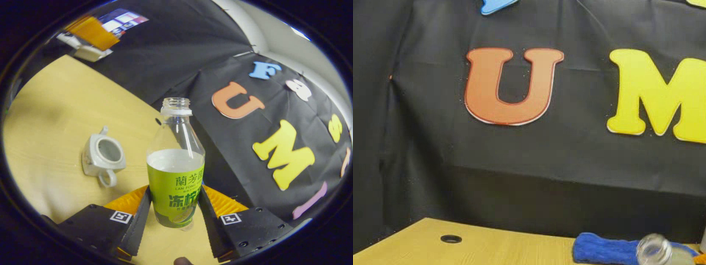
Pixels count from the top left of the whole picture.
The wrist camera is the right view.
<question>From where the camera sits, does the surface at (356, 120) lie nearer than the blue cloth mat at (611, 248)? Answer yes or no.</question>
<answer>no</answer>
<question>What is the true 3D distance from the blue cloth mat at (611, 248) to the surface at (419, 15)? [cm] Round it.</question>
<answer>~113 centimeters</answer>
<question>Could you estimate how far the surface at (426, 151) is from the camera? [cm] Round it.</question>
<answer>~84 centimeters</answer>
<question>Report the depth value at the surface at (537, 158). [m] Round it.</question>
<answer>~0.76 meters</answer>
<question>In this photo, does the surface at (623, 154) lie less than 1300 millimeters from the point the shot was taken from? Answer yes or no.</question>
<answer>yes</answer>
